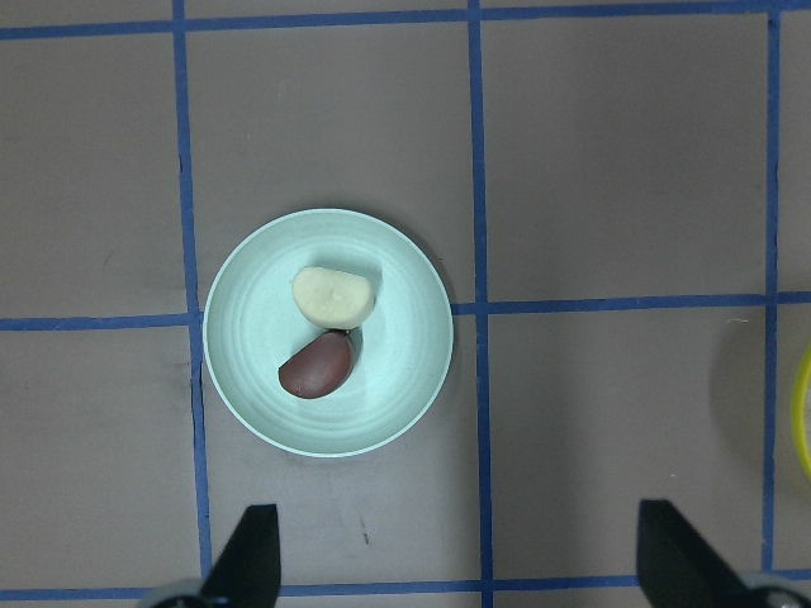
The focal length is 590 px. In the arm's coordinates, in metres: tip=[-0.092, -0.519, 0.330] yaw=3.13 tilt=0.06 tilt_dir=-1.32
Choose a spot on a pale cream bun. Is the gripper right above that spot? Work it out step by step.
Pale cream bun: pixel (333, 295)
Going straight down, the gripper lands at: (430, 355)
Gap right in the image ≈ -0.074 m
Gap up in the image ≈ 0.051 m
Image right, in the arm's axes = (cos(yaw), sin(yaw)) = (cos(3.13), sin(3.13)) = (-1.000, 0.012)
Image up, in the arm's axes = (-sin(yaw), cos(yaw)) = (-0.012, -1.000)
Move = gap right × image right + gap up × image up = -0.074 × (-1.000, 0.012) + 0.051 × (-0.012, -1.000) = (0.073, -0.052) m
Target = tip + move = (-0.092, -0.519) + (0.073, -0.052) = (-0.019, -0.571) m
Distance to move = √(0.073² + (-0.052)²) = 0.090 m
Lined up (within 0.02 m)? 0.090 ≥ 0.02, so no
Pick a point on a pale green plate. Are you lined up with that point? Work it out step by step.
Pale green plate: pixel (413, 342)
Going straight down, the gripper lands at: (430, 355)
Gap right in the image ≈ -0.013 m
Gap up in the image ≈ 0.010 m
Image right, in the arm's axes = (cos(yaw), sin(yaw)) = (cos(3.13), sin(3.13)) = (-1.000, 0.012)
Image up, in the arm's axes = (-sin(yaw), cos(yaw)) = (-0.012, -1.000)
Move = gap right × image right + gap up × image up = -0.013 × (-1.000, 0.012) + 0.010 × (-0.012, -1.000) = (0.013, -0.010) m
Target = tip + move = (-0.092, -0.519) + (0.013, -0.010) = (-0.079, -0.529) m
Distance to move = √(0.013² + (-0.010)²) = 0.016 m
Lined up (within 0.02 m)? 0.016 < 0.02, so yes
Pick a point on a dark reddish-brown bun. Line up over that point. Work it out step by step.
Dark reddish-brown bun: pixel (316, 365)
Going straight down, the gripper lands at: (430, 355)
Gap right in the image ≈ -0.088 m
Gap up in the image ≈ -0.002 m
Image right, in the arm's axes = (cos(yaw), sin(yaw)) = (cos(3.13), sin(3.13)) = (-1.000, 0.012)
Image up, in the arm's axes = (-sin(yaw), cos(yaw)) = (-0.012, -1.000)
Move = gap right × image right + gap up × image up = -0.088 × (-1.000, 0.012) + (-0.002) × (-0.012, -1.000) = (0.088, 0.001) m
Target = tip + move = (-0.092, -0.519) + (0.088, 0.001) = (-0.004, -0.518) m
Distance to move = √(0.088² + 0.001²) = 0.088 m
Already lined up (within 0.02 m)? 0.088 ≥ 0.02, so no
